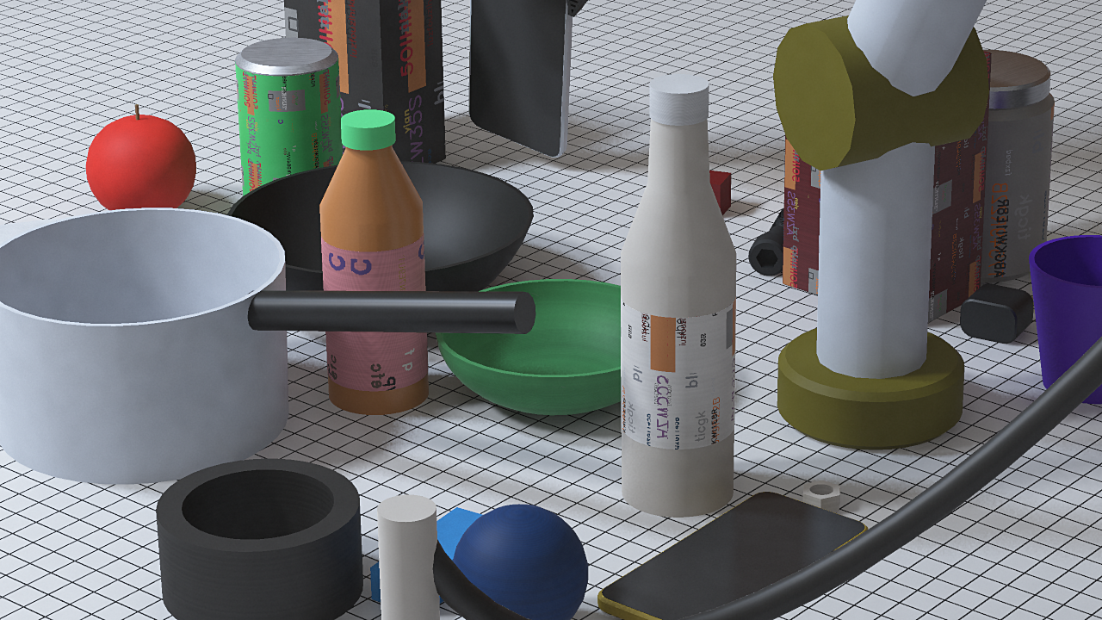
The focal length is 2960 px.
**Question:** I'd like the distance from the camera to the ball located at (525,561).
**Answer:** Approximately 1.41 metres

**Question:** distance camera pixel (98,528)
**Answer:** Approximately 1.56 metres

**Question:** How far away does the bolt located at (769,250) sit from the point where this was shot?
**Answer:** Approximately 1.86 metres

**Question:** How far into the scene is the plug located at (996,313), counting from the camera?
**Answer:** Approximately 1.75 metres

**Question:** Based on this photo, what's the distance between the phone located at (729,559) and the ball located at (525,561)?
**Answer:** Approximately 0.14 metres

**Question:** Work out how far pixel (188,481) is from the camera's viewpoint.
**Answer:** Approximately 1.50 metres

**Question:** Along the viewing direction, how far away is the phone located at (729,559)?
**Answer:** Approximately 1.50 metres

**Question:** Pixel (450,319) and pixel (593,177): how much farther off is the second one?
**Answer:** Approximately 0.49 metres

